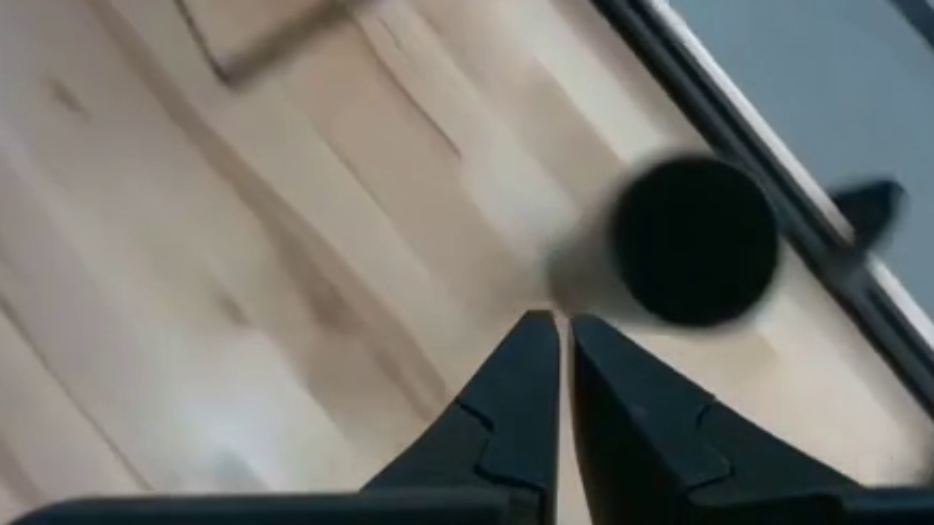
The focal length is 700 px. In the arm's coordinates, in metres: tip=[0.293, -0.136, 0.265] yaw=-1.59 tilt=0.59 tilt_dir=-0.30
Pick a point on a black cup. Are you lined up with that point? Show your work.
Black cup: at (691, 239)
Spot straight below the gripper: (438, 356)
Error right in the image ≈ 0.109 m
Error up in the image ≈ 0.052 m
Image right, in the arm's axes = (cos(yaw), sin(yaw)) = (cos(-1.59), sin(-1.59)) = (-0.019, -1.000)
Image up, in the arm's axes = (-sin(yaw), cos(yaw)) = (1.000, -0.019)
Move = error right × image right + error up × image up = 0.109 × (-0.019, -1.000) + 0.052 × (1.000, -0.019) = (0.050, -0.110) m
Goal = tip + move = (0.293, -0.136) + (0.050, -0.110) = (0.343, -0.246) m
Distance to move = √(0.050² + (-0.110)²) = 0.121 m
Lined up (within 0.02 m)? 0.121 ≥ 0.02, so no
